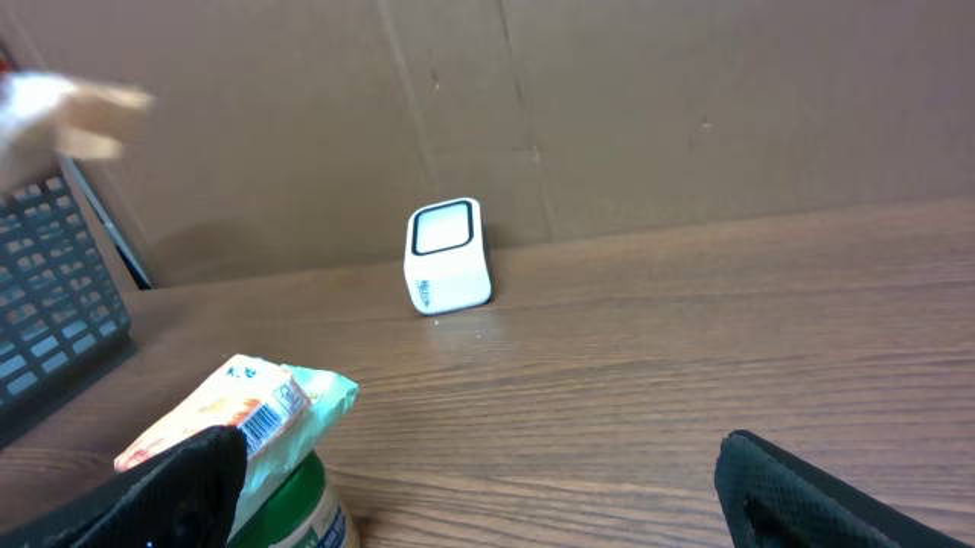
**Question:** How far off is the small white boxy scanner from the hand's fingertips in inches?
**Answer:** 17.3 inches

